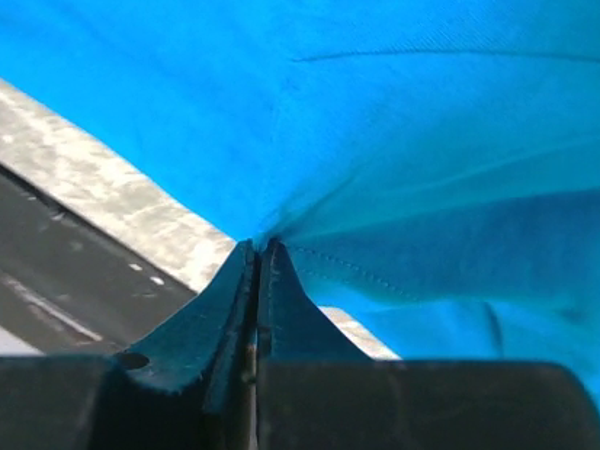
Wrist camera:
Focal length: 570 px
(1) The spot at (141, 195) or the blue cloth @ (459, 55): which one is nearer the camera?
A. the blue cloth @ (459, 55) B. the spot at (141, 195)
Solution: A
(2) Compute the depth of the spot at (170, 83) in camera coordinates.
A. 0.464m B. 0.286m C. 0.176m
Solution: C
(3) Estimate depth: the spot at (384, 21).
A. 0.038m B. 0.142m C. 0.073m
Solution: B
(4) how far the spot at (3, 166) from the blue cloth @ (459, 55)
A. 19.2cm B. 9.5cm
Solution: A
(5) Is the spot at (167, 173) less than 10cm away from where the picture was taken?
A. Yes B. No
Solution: B
